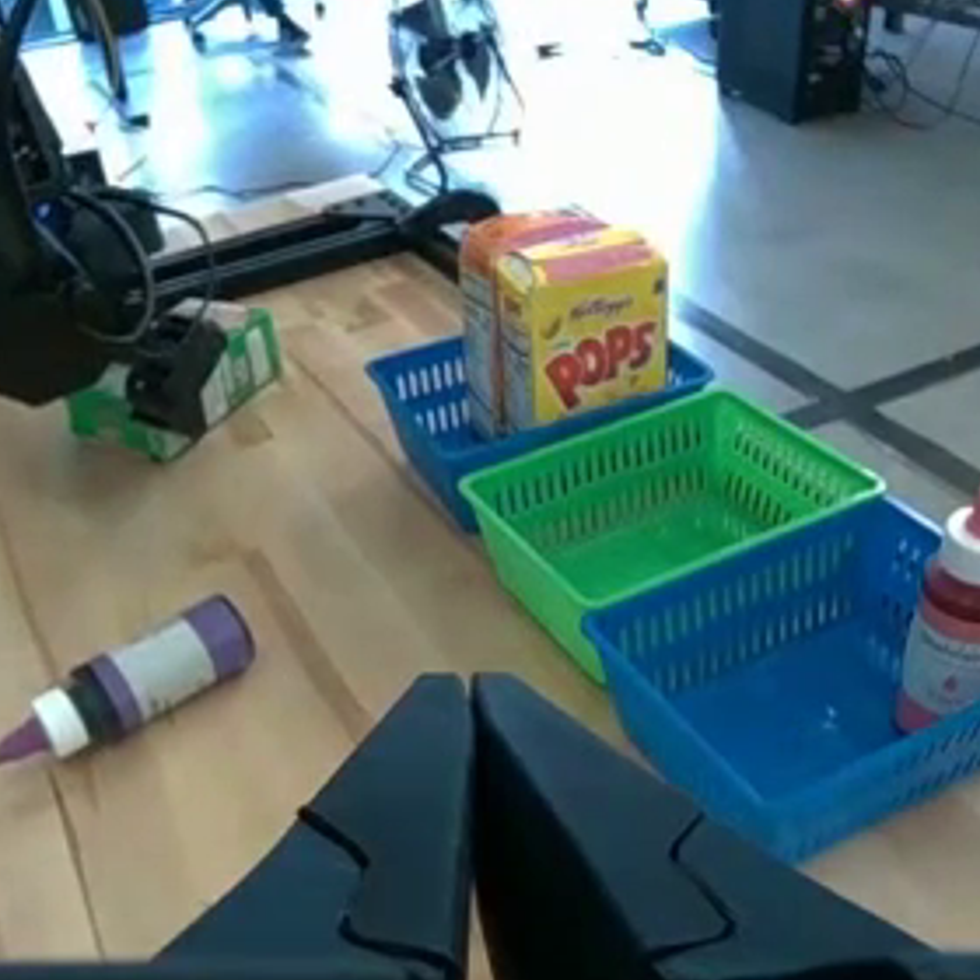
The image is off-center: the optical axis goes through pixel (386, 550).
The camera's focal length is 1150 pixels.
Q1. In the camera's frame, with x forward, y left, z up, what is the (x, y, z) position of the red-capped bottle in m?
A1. (0.397, -0.205, -0.032)

